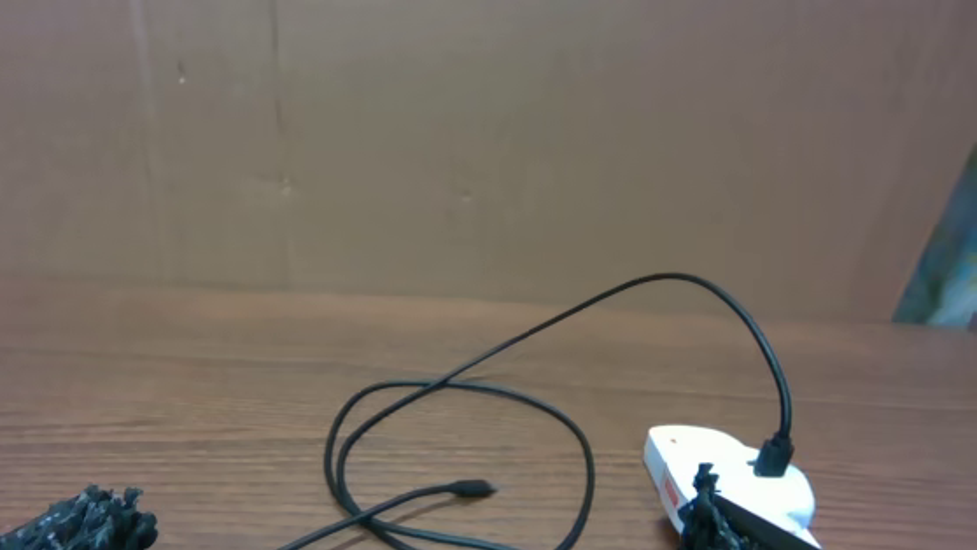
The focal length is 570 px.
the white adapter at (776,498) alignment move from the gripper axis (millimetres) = 184 right, then 133 down
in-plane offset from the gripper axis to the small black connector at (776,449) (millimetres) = 186 right, then 113 down
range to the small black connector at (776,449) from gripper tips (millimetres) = 273
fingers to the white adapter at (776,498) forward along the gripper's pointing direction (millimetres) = 150
